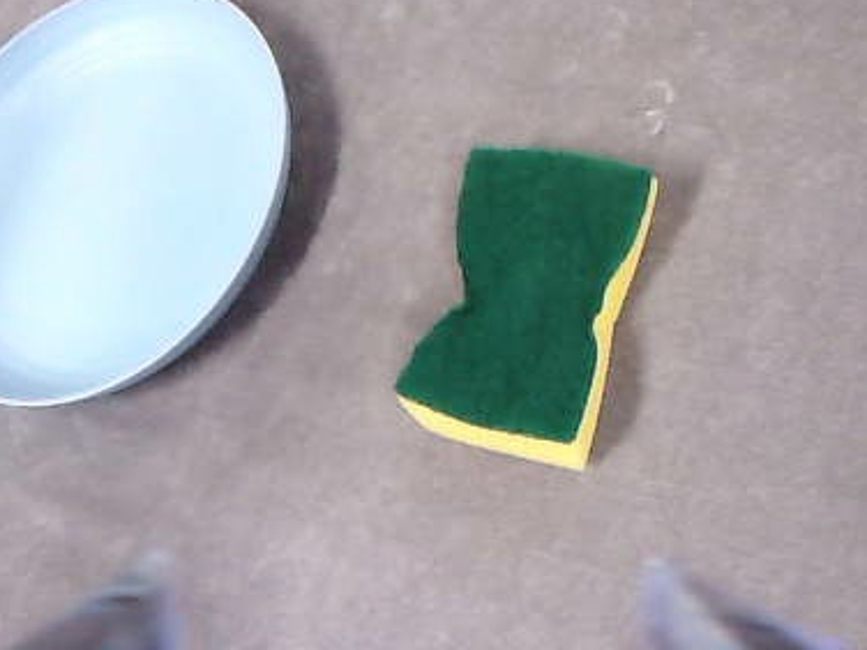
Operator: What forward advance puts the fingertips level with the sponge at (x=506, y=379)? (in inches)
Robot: 7.9 in.
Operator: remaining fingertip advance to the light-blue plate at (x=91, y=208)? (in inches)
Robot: 13.8 in.
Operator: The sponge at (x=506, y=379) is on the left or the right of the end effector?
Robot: Right.
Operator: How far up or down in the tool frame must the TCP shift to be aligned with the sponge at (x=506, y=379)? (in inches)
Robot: Down 1.9 in.
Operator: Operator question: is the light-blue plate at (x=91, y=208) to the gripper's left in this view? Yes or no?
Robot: Yes.
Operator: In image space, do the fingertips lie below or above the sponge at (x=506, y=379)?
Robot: Below.
